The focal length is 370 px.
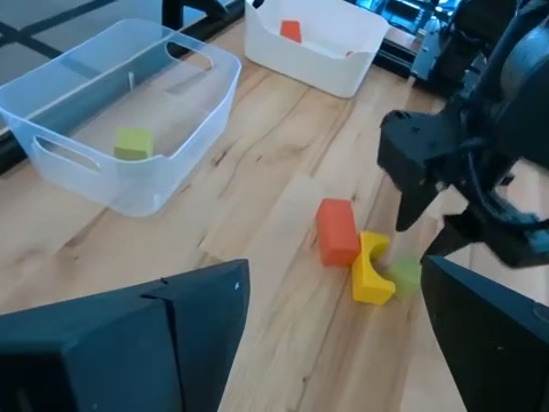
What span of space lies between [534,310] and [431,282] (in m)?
0.03

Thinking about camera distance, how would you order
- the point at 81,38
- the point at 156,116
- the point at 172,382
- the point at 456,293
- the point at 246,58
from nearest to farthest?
the point at 172,382 → the point at 456,293 → the point at 156,116 → the point at 246,58 → the point at 81,38

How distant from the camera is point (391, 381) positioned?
11.76 inches

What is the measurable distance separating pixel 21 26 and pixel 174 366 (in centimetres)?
243.2

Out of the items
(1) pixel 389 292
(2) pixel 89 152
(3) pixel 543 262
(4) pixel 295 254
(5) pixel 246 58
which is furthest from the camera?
(5) pixel 246 58

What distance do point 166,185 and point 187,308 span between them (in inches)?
11.58

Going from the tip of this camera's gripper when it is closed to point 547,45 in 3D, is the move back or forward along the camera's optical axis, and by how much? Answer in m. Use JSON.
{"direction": "forward", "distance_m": 0.063}

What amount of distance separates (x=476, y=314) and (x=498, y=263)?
39.4 cm

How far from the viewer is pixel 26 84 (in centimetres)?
32.6

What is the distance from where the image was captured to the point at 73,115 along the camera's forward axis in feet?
1.31

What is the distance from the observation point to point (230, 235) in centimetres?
36.1

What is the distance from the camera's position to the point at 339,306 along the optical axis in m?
0.33

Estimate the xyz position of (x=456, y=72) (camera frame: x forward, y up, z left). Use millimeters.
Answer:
(590, 220, -301)

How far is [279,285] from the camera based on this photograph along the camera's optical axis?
13.24 inches

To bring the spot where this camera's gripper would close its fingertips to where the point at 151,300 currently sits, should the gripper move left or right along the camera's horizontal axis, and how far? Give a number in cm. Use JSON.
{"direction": "left", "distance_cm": 3.9}

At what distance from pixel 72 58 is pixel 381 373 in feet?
1.30

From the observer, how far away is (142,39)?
43.0 centimetres

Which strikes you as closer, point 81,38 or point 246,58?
point 246,58

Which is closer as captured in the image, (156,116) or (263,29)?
(156,116)

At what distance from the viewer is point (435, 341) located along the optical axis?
0.33 metres

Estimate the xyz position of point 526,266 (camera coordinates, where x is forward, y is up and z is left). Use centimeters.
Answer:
(23.0, -4.0, -16.6)

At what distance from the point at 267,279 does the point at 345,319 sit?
7.9cm

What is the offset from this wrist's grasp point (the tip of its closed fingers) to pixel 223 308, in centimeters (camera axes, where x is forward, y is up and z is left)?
(-2.4, -0.3, 3.0)

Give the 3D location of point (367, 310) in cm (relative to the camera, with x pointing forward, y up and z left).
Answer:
(33.6, -9.7, -8.6)

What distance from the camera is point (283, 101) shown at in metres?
0.51

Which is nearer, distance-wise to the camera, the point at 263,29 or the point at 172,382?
the point at 172,382

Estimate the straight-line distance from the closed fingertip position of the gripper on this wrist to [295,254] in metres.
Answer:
0.25
